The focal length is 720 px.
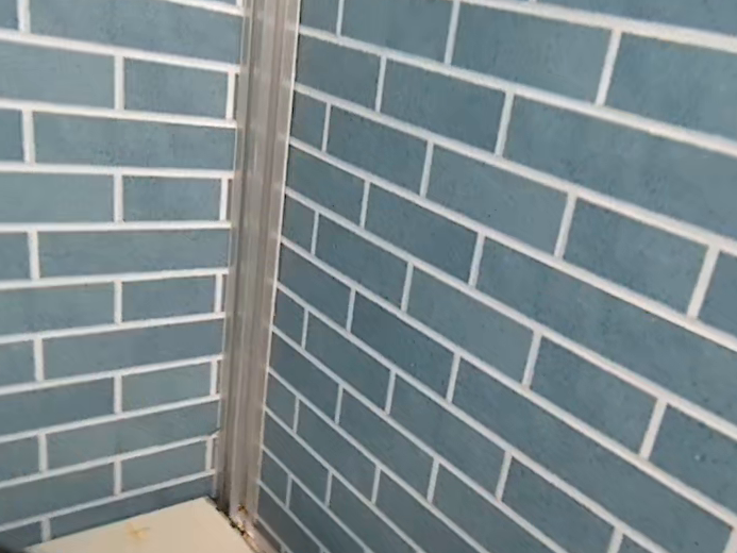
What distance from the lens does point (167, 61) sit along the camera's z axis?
23.65 inches

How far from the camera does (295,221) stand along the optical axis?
64.3cm

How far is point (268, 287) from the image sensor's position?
0.679 m

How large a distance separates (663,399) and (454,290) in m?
0.168

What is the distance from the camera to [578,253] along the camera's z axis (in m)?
0.423

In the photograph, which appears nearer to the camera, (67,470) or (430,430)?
(430,430)

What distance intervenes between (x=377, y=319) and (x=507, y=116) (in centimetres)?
18.6

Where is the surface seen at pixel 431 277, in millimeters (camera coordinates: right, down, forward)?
(48, 3, 522)

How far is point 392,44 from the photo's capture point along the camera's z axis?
1.753 ft

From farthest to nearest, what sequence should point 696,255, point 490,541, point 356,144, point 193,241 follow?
point 193,241
point 356,144
point 490,541
point 696,255

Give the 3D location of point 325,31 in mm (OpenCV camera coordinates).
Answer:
(-29, -172, 589)

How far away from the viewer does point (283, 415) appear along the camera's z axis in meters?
0.689

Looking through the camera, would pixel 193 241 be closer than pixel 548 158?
No

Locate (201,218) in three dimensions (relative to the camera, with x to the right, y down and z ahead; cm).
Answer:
(-14.3, -4.3, 65.6)

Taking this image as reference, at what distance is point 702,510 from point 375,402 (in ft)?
0.914

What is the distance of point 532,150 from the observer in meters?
0.446

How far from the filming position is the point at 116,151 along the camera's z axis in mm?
596

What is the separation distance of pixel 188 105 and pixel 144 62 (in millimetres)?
46

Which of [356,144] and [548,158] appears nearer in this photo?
[548,158]

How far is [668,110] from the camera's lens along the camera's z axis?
375mm

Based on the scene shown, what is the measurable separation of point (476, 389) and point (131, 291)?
31.7 centimetres

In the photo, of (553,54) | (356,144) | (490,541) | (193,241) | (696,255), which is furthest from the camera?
(193,241)

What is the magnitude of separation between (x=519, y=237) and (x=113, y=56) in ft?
1.087
